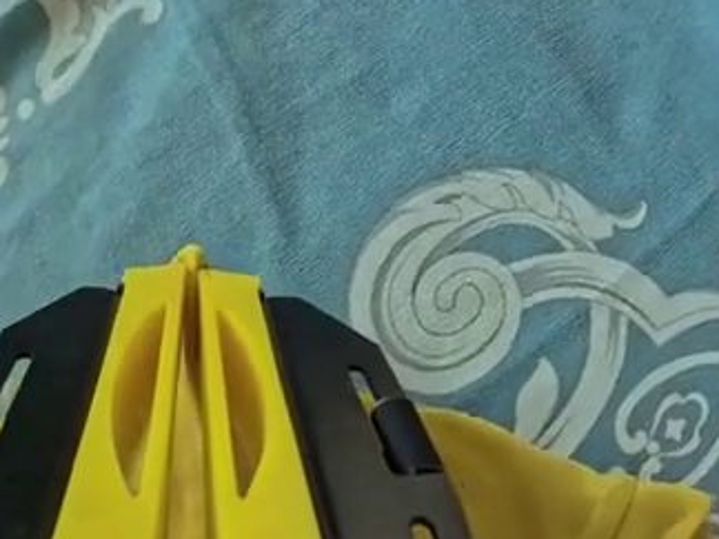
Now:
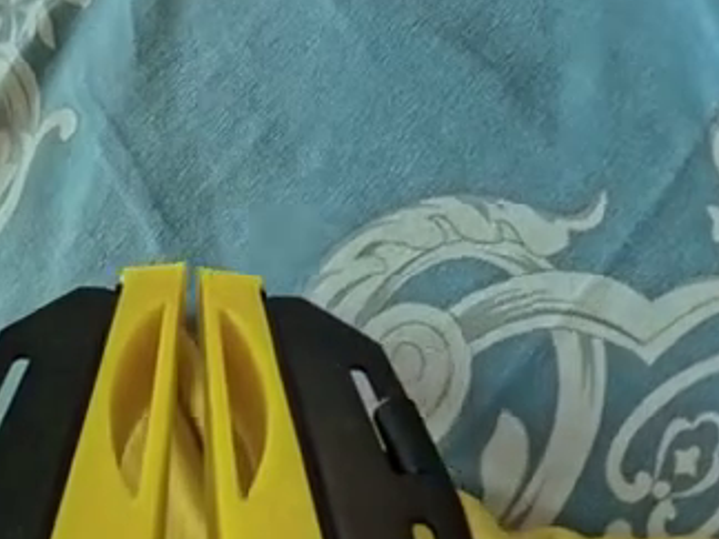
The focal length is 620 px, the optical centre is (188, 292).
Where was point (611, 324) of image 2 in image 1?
[635, 308]
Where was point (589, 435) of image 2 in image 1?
[606, 392]
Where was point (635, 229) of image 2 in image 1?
[664, 238]
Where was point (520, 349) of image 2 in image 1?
[563, 311]
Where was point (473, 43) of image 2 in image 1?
[562, 49]
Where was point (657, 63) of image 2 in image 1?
[704, 113]
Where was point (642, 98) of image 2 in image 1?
[687, 137]
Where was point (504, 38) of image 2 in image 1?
[589, 54]
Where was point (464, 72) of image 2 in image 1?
[552, 71]
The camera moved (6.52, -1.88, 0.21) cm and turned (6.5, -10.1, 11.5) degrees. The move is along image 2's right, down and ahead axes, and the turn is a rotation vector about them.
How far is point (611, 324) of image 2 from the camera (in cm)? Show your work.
Same point in image 1: (635, 308)
Lens distortion: too large to triangulate
Depth ≈ 15.2 cm
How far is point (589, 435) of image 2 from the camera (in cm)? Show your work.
Same point in image 1: (606, 392)
Lens distortion: too large to triangulate
Depth ≈ 14.9 cm
